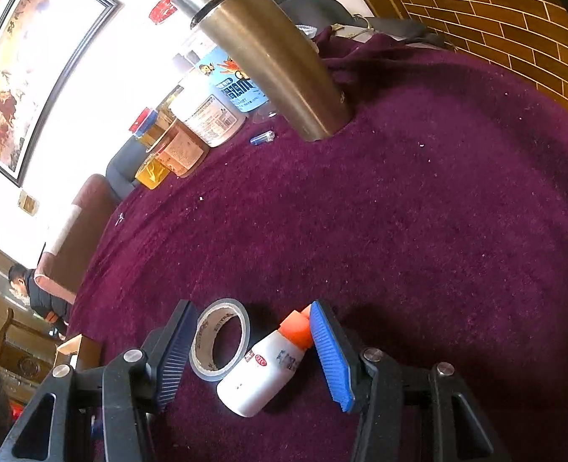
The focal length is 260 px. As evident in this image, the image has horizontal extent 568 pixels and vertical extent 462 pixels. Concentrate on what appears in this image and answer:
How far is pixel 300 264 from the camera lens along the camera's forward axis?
0.171 metres

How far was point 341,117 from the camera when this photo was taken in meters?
0.219

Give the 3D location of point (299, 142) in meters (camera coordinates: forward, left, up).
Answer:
(0.253, -0.018, 0.090)

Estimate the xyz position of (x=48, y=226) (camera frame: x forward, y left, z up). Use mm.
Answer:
(1784, 2312, 70)

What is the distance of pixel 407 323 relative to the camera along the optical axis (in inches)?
4.33

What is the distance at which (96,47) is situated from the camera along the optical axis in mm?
976

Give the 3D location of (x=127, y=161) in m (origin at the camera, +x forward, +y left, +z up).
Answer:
(1.383, 0.979, 0.451)

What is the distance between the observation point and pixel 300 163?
9.14 inches

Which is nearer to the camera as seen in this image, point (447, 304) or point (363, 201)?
point (447, 304)

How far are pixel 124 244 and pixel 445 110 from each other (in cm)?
54.8

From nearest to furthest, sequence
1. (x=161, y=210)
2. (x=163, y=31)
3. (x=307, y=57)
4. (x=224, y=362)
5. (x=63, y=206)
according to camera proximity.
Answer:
(x=224, y=362), (x=307, y=57), (x=161, y=210), (x=163, y=31), (x=63, y=206)

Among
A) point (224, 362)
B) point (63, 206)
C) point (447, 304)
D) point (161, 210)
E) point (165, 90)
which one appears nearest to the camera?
point (447, 304)

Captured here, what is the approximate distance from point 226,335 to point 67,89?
195.9 centimetres

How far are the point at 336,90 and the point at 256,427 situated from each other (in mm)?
263

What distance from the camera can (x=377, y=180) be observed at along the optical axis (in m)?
0.169

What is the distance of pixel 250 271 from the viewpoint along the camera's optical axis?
0.195 meters

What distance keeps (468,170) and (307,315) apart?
0.430 feet

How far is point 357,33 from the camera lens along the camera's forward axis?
324 millimetres

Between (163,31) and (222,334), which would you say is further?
(163,31)

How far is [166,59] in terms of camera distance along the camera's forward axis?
1192 millimetres

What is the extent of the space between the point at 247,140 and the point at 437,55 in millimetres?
257

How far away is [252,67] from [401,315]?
21.2 cm

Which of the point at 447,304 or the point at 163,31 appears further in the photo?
the point at 163,31
